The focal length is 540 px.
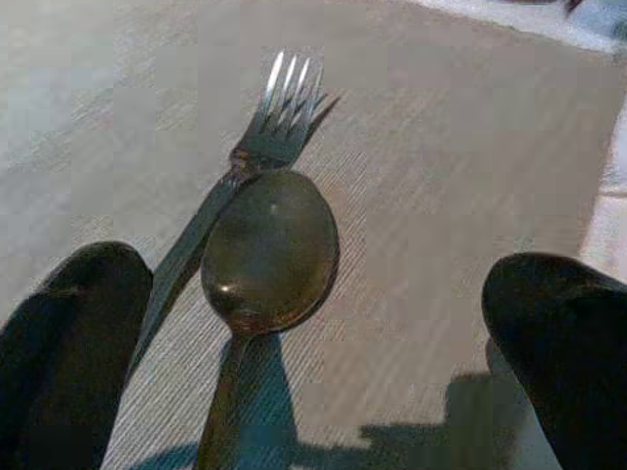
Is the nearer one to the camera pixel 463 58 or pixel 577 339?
pixel 577 339

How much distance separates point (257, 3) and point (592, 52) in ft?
0.61

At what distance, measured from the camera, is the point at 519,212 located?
197 mm

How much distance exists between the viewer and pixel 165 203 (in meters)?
0.19

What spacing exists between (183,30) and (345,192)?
156 mm

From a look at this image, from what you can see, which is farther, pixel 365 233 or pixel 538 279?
pixel 365 233

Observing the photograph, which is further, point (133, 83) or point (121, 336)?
point (133, 83)

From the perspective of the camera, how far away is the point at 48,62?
0.864ft

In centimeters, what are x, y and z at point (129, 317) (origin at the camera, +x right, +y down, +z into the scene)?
(-3.3, 1.5, 9.4)

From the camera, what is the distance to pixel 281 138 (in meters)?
0.22

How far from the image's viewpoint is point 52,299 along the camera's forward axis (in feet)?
0.24

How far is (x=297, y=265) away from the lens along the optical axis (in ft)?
0.55

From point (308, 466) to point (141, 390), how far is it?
4.9cm

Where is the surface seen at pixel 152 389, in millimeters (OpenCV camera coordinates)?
(-44, 42, 142)

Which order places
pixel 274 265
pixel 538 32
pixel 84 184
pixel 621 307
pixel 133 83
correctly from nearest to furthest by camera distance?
1. pixel 621 307
2. pixel 274 265
3. pixel 84 184
4. pixel 133 83
5. pixel 538 32

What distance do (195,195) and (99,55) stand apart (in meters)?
0.13

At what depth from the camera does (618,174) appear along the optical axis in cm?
21.5

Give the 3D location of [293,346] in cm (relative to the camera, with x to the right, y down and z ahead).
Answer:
(-0.6, 3.2, 15.4)

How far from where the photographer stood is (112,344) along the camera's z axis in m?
0.09

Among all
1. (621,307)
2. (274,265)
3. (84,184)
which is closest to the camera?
(621,307)

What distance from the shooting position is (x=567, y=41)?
11.61 inches

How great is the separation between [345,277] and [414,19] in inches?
7.75
